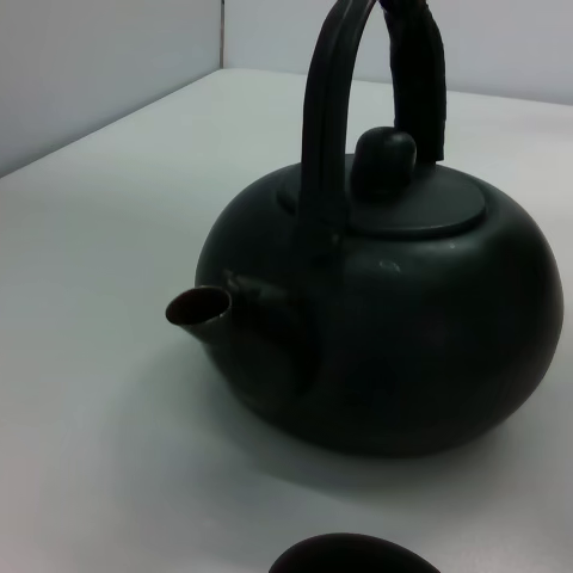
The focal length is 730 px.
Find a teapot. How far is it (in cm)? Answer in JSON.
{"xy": [382, 310], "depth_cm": 22.7}
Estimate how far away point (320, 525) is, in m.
0.242
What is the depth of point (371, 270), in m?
0.229
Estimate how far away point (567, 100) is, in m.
0.660
